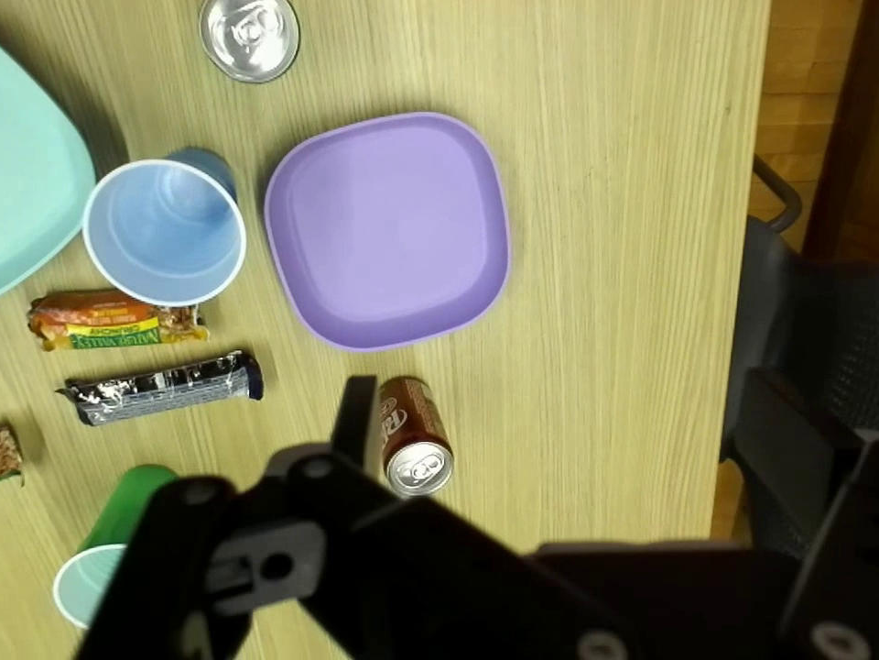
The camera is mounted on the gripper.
1. Versus the dark red soda can at [411, 423], is the black-wrapped bar at [162, 386] further right or further left in the image?
left
2. The orange-wrapped bar at [117, 320] won't move. To reach it, does the dark red soda can at [411, 423] go up or down in the image?
up
3. what sideways direction should the orange-wrapped bar at [117, 320] move in to be centred in the image horizontally?
right
4. Assess: is the purple plate at [392, 228] too wide for a finger spread of 28 cm? Answer yes or no.
no
